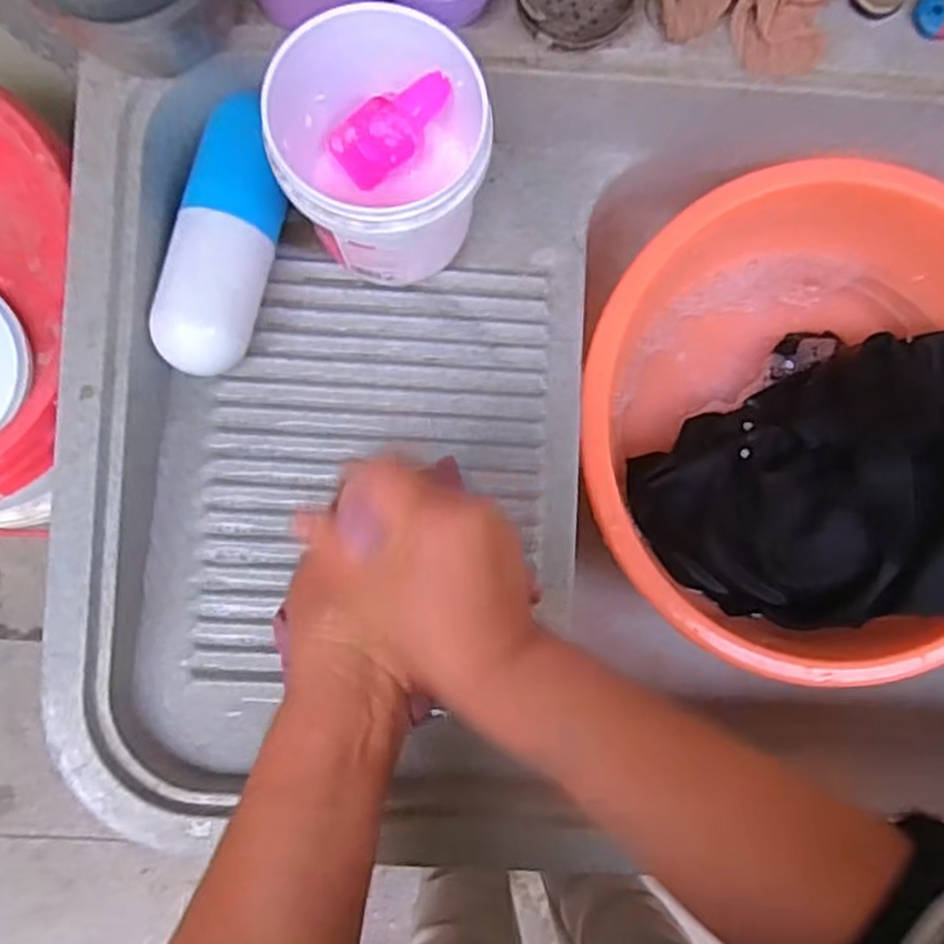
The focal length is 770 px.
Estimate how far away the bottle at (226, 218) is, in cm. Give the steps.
Edges: (257, 93), (177, 371)
True size ~ 18.5 cm
Apparent size = sqrt((257 - 177)**2 + (371 - 93)**2) = 289 px
Depth = focal length * true size / apparent size = 770 * 18.5 / 289 = 49.3 cm
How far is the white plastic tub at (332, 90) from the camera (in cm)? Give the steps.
Edges: (380, 1), (380, 284)
True size ~ 17.5 cm
Apparent size = 284 - 1 = 283 px
Depth = focal length * true size / apparent size = 770 * 17.5 / 283 = 47.6 cm
